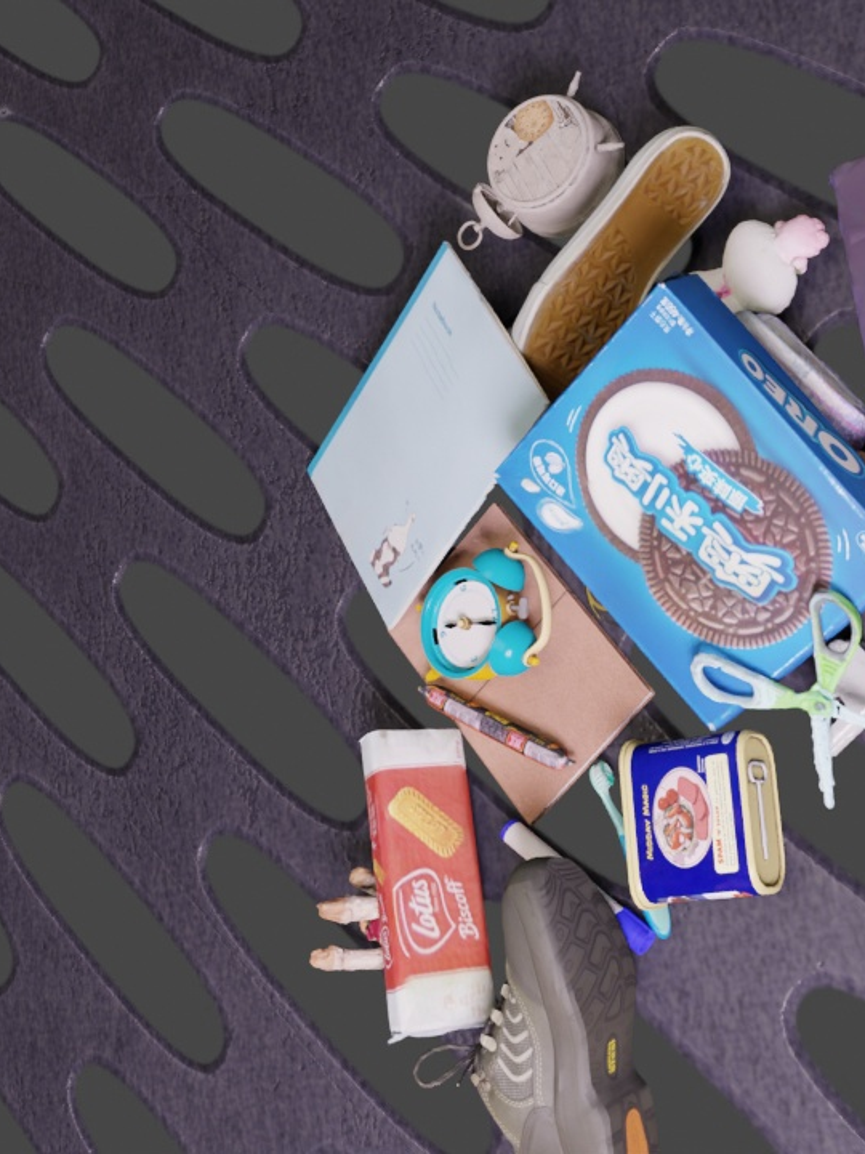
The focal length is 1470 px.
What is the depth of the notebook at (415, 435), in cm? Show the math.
Edge pixels: (449, 246), (391, 626)
Real size parallel to the image plane ≈ 30.2 cm
Size in the image = √((449 − 391)² + (626 − 246)²) = 384 px
Distance from the camera = focal length × real size ÷ size in the image = 1470 × 30.2 ÷ 384 = 115.6 cm
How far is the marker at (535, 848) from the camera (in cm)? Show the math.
Edge pixels: (514, 819), (659, 941)
Real size parallel to the image plane ≈ 13.7 cm
Size in the image = √((659 − 514)² + (941 − 819)²) = 189 px
Distance from the camera = focal length × real size ÷ size in the image = 1470 × 13.7 ÷ 189 = 106.6 cm
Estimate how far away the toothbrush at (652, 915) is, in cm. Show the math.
Edge pixels: (595, 764), (665, 939)
Real size parallel to the image plane ≈ 13.4 cm
Size in the image = √((665 − 595)² + (939 − 764)²) = 188 px
Distance from the camera = focal length × real size ÷ size in the image = 1470 × 13.4 ÷ 188 = 104.8 cm
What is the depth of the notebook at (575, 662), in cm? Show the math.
Edge pixels: (445, 559), (602, 754)
Real size parallel to the image plane ≈ 19.1 cm
Size in the image = √((602 − 445)² + (754 − 559)²) = 250 px
Distance from the camera = focal length × real size ÷ size in the image = 1470 × 19.1 ÷ 250 = 112.3 cm
